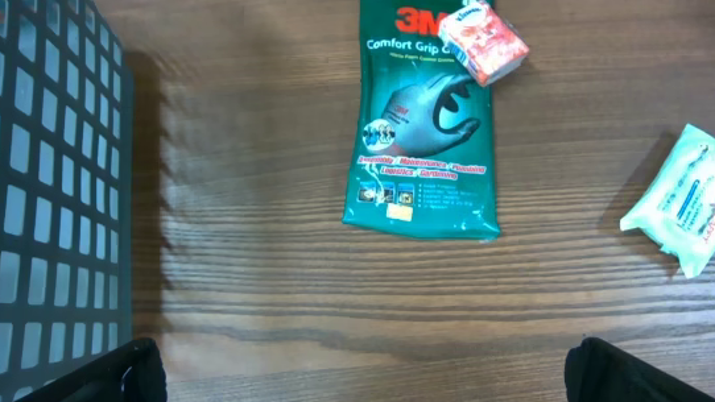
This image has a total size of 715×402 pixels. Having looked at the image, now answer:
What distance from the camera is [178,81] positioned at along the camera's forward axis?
444mm

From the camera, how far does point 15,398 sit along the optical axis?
22.2cm

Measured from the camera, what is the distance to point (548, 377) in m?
0.354

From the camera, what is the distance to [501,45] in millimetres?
394

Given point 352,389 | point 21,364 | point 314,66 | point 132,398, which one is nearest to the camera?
point 132,398

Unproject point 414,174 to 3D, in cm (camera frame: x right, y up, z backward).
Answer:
(5.1, 2.3, -38.2)

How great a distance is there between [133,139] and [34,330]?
9.19 inches

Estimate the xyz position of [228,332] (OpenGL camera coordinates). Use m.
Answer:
(-0.112, -0.116, -0.376)

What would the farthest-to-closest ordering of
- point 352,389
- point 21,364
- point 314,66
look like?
point 314,66 → point 352,389 → point 21,364

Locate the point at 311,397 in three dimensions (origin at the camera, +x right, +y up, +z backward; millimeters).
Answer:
(-38, -166, -359)

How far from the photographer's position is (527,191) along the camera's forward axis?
397mm

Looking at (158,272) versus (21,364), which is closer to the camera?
(21,364)

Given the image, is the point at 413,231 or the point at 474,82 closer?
the point at 413,231

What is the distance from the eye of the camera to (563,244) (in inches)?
15.06

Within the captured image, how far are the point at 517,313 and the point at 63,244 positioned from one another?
34.8 centimetres

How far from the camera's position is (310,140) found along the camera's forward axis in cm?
42.0

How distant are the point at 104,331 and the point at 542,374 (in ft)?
1.148

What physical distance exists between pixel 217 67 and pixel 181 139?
0.083m

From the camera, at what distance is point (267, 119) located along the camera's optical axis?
42.8 centimetres

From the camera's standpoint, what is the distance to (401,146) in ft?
1.274

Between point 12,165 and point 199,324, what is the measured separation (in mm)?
198

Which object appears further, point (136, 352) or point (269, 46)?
point (269, 46)

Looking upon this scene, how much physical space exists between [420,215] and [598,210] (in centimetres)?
17.0
